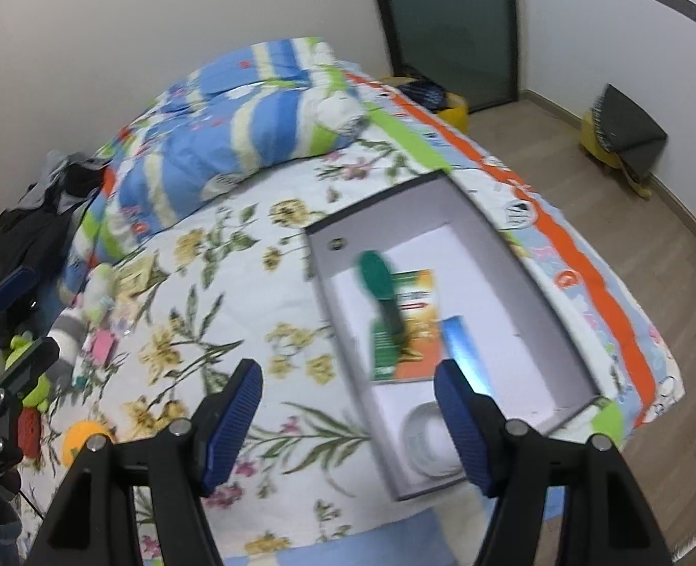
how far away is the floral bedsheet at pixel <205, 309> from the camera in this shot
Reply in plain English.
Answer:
Measured from the camera, the floral bedsheet at pixel <205, 309> is 508 mm away.
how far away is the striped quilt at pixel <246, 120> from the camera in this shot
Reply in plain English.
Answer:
Measured from the camera, the striped quilt at pixel <246, 120> is 569 mm away.
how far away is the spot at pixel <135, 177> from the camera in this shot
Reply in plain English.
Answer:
Measured from the camera, the spot at pixel <135, 177> is 587 mm away.
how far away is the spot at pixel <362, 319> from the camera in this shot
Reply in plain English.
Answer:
Measured from the camera, the spot at pixel <362, 319> is 422 mm away.
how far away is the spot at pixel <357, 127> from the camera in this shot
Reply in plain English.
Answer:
Measured from the camera, the spot at pixel <357, 127> is 640 mm away.
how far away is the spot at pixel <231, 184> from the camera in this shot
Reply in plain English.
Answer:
Measured from the camera, the spot at pixel <231, 184> is 637 mm away.
